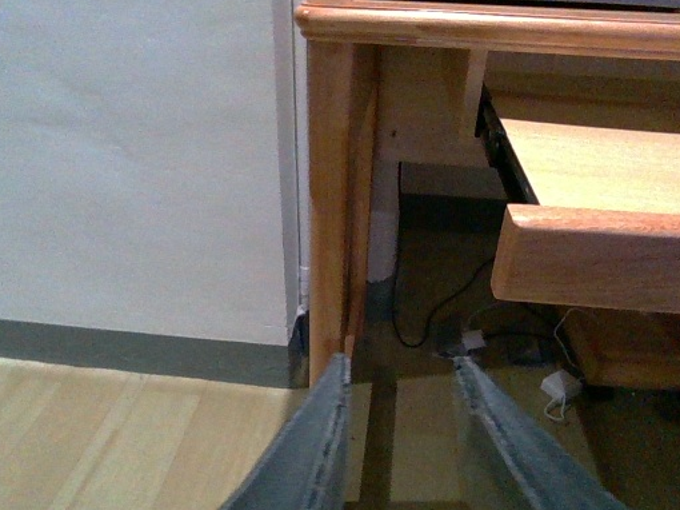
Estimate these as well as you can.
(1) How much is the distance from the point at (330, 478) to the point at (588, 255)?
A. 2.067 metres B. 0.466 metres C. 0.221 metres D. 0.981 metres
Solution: C
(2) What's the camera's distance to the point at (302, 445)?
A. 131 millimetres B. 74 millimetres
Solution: B
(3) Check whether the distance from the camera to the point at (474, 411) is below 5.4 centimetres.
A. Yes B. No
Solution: B
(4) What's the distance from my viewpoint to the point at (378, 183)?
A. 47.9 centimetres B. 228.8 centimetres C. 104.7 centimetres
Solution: C
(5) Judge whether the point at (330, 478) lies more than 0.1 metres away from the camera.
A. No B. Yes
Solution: A
